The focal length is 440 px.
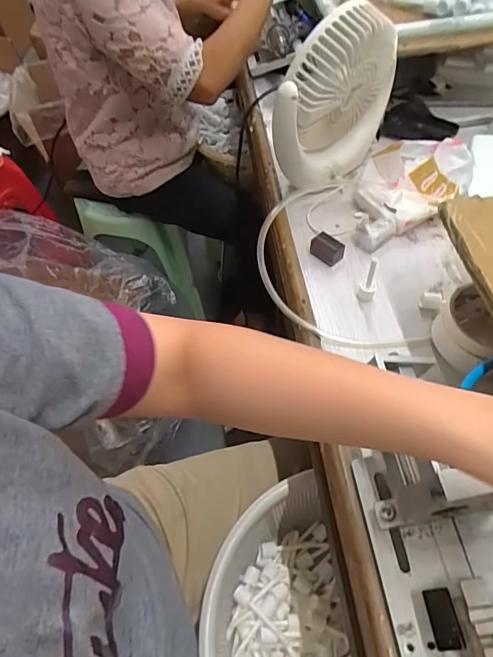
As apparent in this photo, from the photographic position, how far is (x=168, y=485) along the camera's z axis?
54.0cm

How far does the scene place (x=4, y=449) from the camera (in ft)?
0.72

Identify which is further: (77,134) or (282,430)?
(77,134)

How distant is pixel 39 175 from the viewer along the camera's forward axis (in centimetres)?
144.7

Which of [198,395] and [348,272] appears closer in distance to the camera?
[198,395]

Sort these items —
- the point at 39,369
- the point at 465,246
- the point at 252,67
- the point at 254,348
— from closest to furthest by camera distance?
the point at 39,369 < the point at 254,348 < the point at 465,246 < the point at 252,67

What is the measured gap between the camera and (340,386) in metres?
0.26

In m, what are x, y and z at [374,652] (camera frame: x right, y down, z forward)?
(0.098, 0.250, 0.337)

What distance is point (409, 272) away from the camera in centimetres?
55.0

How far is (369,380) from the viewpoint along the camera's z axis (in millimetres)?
250

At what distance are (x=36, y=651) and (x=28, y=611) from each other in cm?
1.9

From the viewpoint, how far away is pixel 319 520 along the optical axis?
2.082 ft

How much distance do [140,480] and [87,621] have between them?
32.1cm

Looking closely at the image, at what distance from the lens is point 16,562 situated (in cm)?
21.5

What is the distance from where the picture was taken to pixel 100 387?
248 mm

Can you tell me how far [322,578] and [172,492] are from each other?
9.42 inches

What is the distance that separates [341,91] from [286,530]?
1.918 feet

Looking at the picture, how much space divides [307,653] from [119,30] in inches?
34.65

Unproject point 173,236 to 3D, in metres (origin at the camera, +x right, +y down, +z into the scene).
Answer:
(-0.181, -0.227, 1.083)

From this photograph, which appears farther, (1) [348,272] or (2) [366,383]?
(1) [348,272]

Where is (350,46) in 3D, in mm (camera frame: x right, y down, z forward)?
(116, -315, 489)

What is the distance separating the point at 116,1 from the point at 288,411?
2.198ft

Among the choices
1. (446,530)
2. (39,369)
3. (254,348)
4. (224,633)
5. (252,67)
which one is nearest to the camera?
(39,369)
